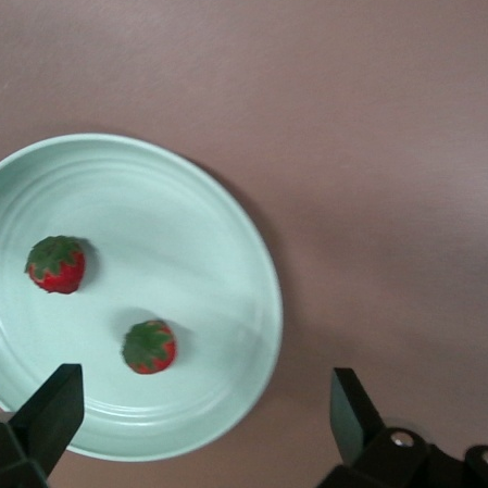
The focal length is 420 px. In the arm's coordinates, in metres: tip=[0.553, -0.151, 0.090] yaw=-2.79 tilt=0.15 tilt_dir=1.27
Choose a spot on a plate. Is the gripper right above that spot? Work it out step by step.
Plate: at (210, 237)
Going straight down, the gripper lands at: (230, 305)
Error right in the image ~ -0.011 m
Error up in the image ~ 0.041 m
Image right, in the arm's axes = (cos(yaw), sin(yaw)) = (cos(-2.79), sin(-2.79)) = (-0.939, -0.344)
Image up, in the arm's axes = (-sin(yaw), cos(yaw)) = (0.344, -0.939)
Move = error right * image right + error up * image up = -0.011 * (-0.939, -0.344) + 0.041 * (0.344, -0.939) = (0.024, -0.035) m
New position = tip + move = (0.553, -0.151) + (0.024, -0.035) = (0.577, -0.186) m
Distance to move = sqrt(0.024**2 + (-0.035)**2) = 0.042 m
Lined up (within 0.02 m)? 0.042 >= 0.02, so no
